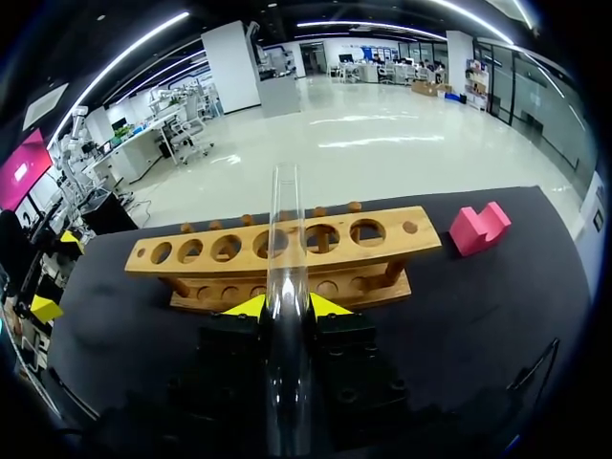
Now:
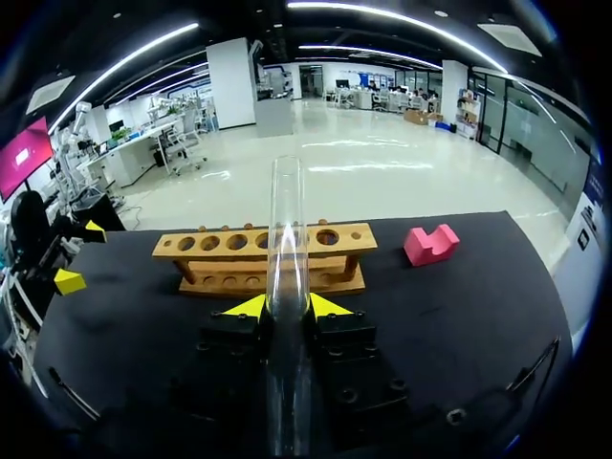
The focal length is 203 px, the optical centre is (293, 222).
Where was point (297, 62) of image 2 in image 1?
[297, 41]
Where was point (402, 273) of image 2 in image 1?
[448, 266]
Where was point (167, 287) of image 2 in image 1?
[159, 300]
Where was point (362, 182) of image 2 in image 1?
[377, 156]
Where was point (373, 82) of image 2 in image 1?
[377, 55]
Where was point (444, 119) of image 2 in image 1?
[453, 89]
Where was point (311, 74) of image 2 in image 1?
[312, 51]
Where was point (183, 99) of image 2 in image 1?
[183, 89]
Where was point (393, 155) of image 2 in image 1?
[405, 127]
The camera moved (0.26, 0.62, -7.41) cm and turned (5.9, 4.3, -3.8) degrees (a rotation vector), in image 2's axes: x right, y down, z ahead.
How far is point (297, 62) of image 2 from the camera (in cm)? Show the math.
Same point in image 1: (297, 41)
Lens distortion: too large to triangulate
Depth by eye: about 496.1 cm
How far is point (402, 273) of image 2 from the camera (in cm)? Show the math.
Same point in image 1: (448, 266)
Lens distortion: too large to triangulate
Depth by eye: about 24.2 cm
